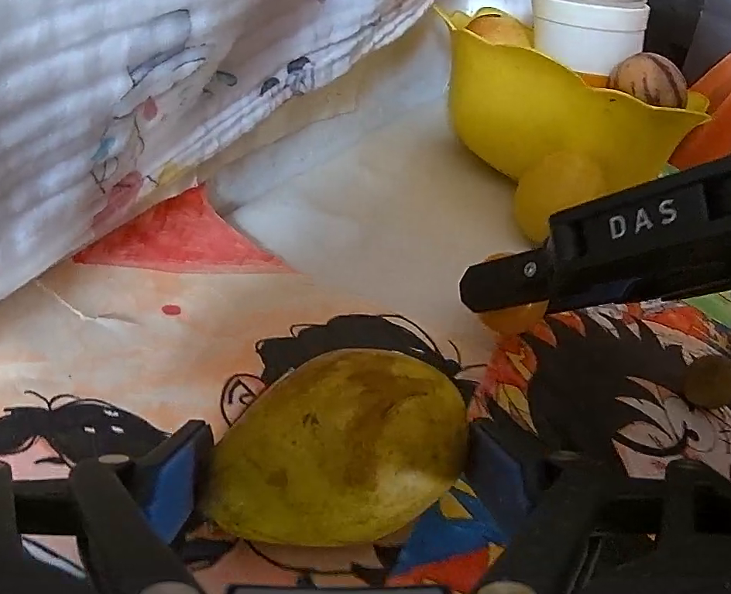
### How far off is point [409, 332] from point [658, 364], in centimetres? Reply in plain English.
Between point [658, 364] and point [409, 332], the distance is 13.3 centimetres.

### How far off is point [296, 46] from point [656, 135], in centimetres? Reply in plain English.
Between point [656, 135] and point [296, 46], the distance is 22.9 centimetres.

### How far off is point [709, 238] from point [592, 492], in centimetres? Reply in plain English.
Between point [592, 492] and point [709, 238], the distance is 8.8 centimetres.

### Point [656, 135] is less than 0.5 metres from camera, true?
Yes

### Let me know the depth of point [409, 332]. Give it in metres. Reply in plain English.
Looking through the camera, point [409, 332] is about 0.239 metres away.

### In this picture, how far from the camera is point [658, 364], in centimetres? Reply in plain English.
The distance between the lens and point [658, 364] is 26.1 centimetres.

